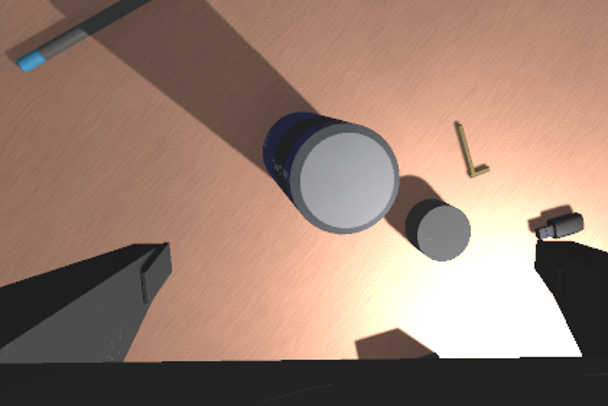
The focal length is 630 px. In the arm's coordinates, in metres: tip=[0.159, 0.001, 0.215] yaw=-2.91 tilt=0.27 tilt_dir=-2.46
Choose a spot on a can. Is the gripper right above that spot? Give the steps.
Can: at (332, 171)
Where the gripper would land: (253, 144)
Offset right in the picture ≈ 0.025 m
Offset up in the picture ≈ 0.000 m
Picture right, in the arm's axes = (cos(yaw), sin(yaw)) = (cos(-2.91), sin(-2.91)) = (-0.973, -0.230)
Picture up, in the arm's axes = (-sin(yaw), cos(yaw)) = (0.230, -0.973)
Move = offset right × picture right + offset up × picture up = 0.025 × (-0.973, -0.230) + 0.000 × (0.230, -0.973) = (-0.024, -0.006) m
New position = tip + move = (0.159, 0.001) + (-0.024, -0.006) = (0.135, -0.005) m
Length of the move = √((-0.024)² + (-0.006)²) = 0.025 m
Lined up (within 0.02 m)? 0.025 ≥ 0.02, so no
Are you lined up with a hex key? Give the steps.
Hex key: at (468, 155)
Where the gripper would land: (253, 144)
Offset right in the picture ≈ 0.151 m
Offset up in the picture ≈ -0.012 m
Picture right, in the arm's axes = (cos(yaw), sin(yaw)) = (cos(-2.91), sin(-2.91)) = (-0.973, -0.230)
Picture up, in the arm's axes = (-sin(yaw), cos(yaw)) = (0.230, -0.973)
Move = offset right × picture right + offset up × picture up = 0.151 × (-0.973, -0.230) + (-0.012) × (0.230, -0.973) = (-0.150, -0.023) m
New position = tip + move = (0.159, 0.001) + (-0.150, -0.023) = (0.009, -0.022) m
Length of the move = √((-0.150)² + (-0.023)²) = 0.152 m
Lined up (within 0.02 m)? 0.152 ≥ 0.02, so no
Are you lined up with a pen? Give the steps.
Pen: at (116, 10)
Where the gripper would land: (253, 144)
Offset right in the picture ≈ -0.077 m
Offset up in the picture ≈ 0.082 m
Picture right, in the arm's axes = (cos(yaw), sin(yaw)) = (cos(-2.91), sin(-2.91)) = (-0.973, -0.230)
Picture up, in the arm's axes = (-sin(yaw), cos(yaw)) = (0.230, -0.973)
Move = offset right × picture right + offset up × picture up = -0.077 × (-0.973, -0.230) + 0.082 × (0.230, -0.973) = (0.094, -0.062) m
New position = tip + move = (0.159, 0.001) + (0.094, -0.062) = (0.253, -0.061) m
Length of the move = √(0.094² + (-0.062)²) = 0.113 m
Lined up (within 0.02 m)? 0.113 ≥ 0.02, so no
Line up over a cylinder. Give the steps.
Cylinder: at (438, 230)
Where the gripper would land: (253, 144)
Offset right in the picture ≈ 0.120 m
Offset up in the picture ≈ -0.059 m
Picture right, in the arm's axes = (cos(yaw), sin(yaw)) = (cos(-2.91), sin(-2.91)) = (-0.973, -0.230)
Picture up, in the arm's axes = (-sin(yaw), cos(yaw)) = (0.230, -0.973)
Move = offset right × picture right + offset up × picture up = 0.120 × (-0.973, -0.230) + (-0.059) × (0.230, -0.973) = (-0.130, 0.030) m
New position = tip + move = (0.159, 0.001) + (-0.130, 0.030) = (0.029, 0.031) m
Length of the move = √((-0.130)² + 0.030²) = 0.133 m
Already lined up (within 0.02 m)? 0.133 ≥ 0.02, so no
